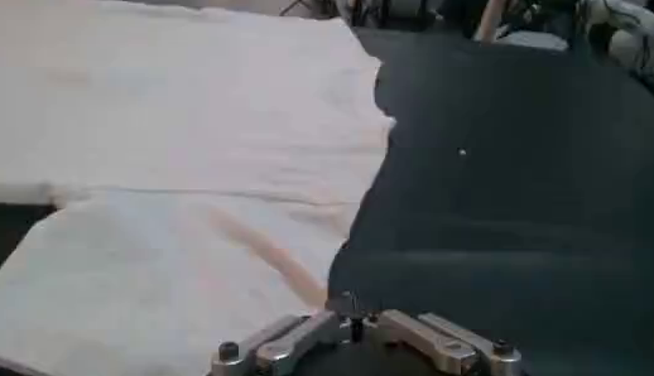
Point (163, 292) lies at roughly 239 mm from the camera.
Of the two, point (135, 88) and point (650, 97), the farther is point (650, 97).
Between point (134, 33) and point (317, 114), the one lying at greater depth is point (134, 33).
